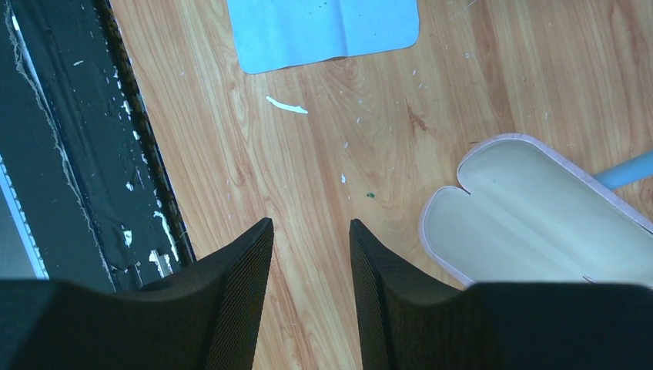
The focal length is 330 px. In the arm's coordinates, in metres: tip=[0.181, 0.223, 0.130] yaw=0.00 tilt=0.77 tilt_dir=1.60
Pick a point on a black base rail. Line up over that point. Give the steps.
Black base rail: pixel (61, 154)
Going straight down, the gripper lands at: (321, 193)
Gap right in the image ≈ -0.214 m
Gap up in the image ≈ 0.031 m
Image right, in the arm's axes = (cos(yaw), sin(yaw)) = (cos(0.00), sin(0.00)) = (1.000, 0.000)
Image up, in the arm's axes = (-sin(yaw), cos(yaw)) = (0.000, 1.000)
Move = gap right × image right + gap up × image up = -0.214 × (1.000, 0.000) + 0.031 × (0.000, 1.000) = (-0.214, 0.031) m
Goal = tip + move = (0.181, 0.223) + (-0.214, 0.031) = (-0.033, 0.254) m
Distance to move = √((-0.214)² + 0.031²) = 0.216 m
Already lined up (within 0.02 m)? 0.216 ≥ 0.02, so no
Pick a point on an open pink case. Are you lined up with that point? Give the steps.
Open pink case: pixel (531, 216)
Going straight down, the gripper lands at: (321, 193)
Gap right in the image ≈ 0.160 m
Gap up in the image ≈ -0.016 m
Image right, in the arm's axes = (cos(yaw), sin(yaw)) = (cos(0.00), sin(0.00)) = (1.000, 0.000)
Image up, in the arm's axes = (-sin(yaw), cos(yaw)) = (0.000, 1.000)
Move = gap right × image right + gap up × image up = 0.160 × (1.000, 0.000) + (-0.016) × (0.000, 1.000) = (0.160, -0.016) m
Goal = tip + move = (0.181, 0.223) + (0.160, -0.016) = (0.341, 0.207) m
Distance to move = √(0.160² + (-0.016)²) = 0.161 m
Lined up (within 0.02 m)? 0.161 ≥ 0.02, so no
